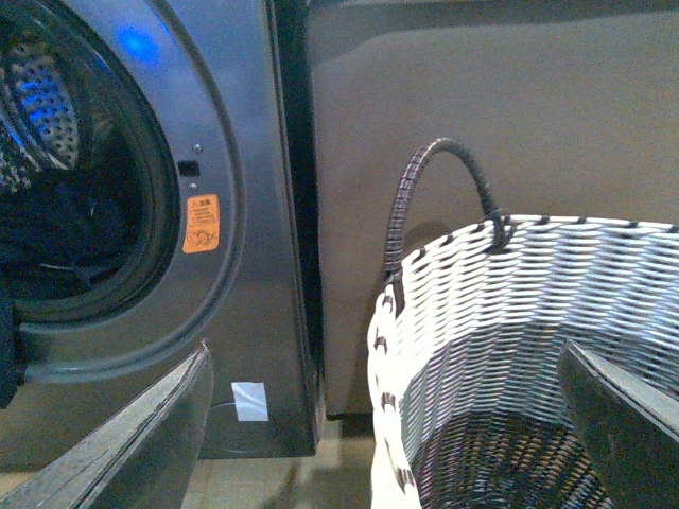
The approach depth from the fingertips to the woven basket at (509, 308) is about 26.1 centimeters.
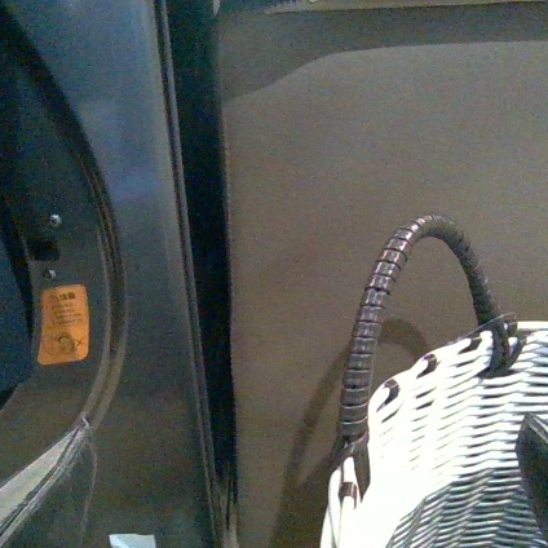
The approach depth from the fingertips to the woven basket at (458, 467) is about 17.9 centimeters.
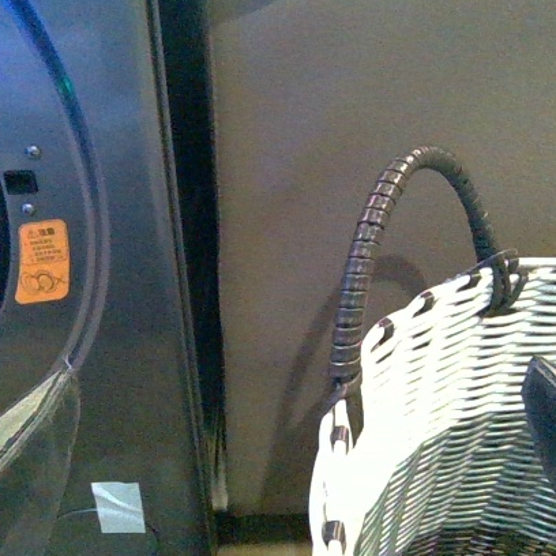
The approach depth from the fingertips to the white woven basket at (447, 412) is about 17.8 centimeters.
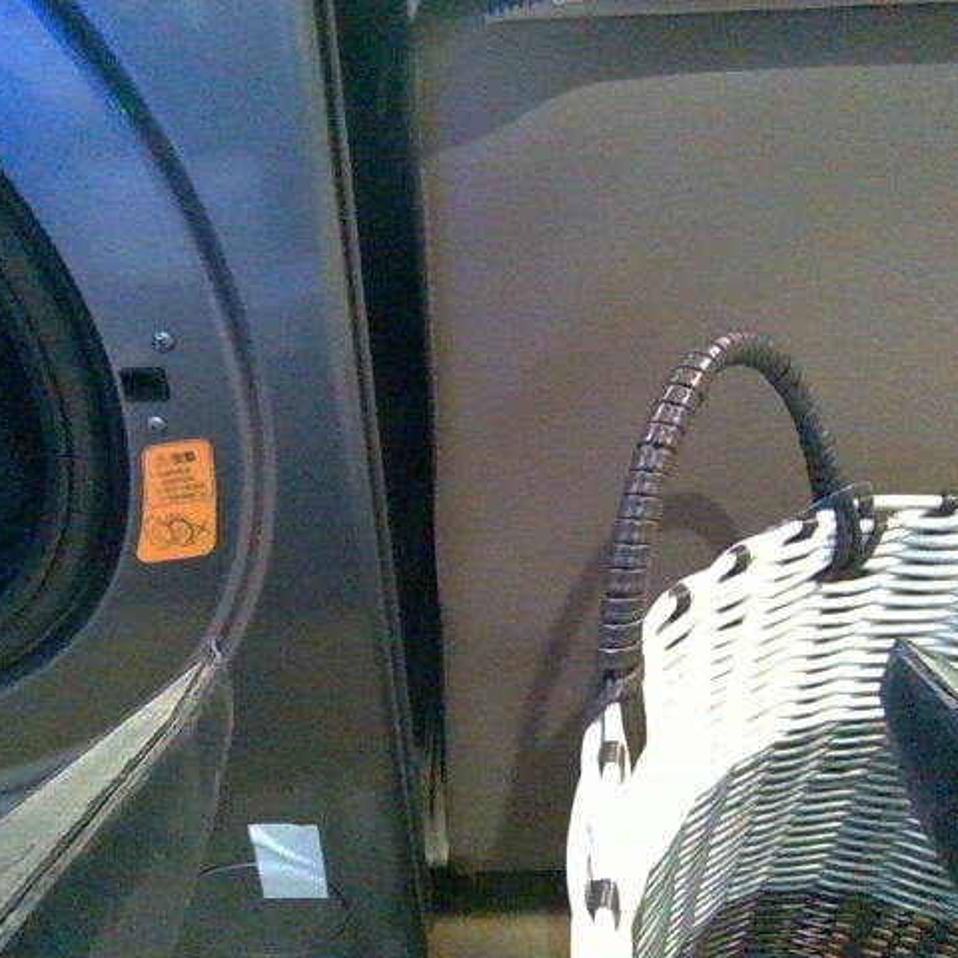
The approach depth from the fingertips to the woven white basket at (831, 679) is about 18.7 centimeters.
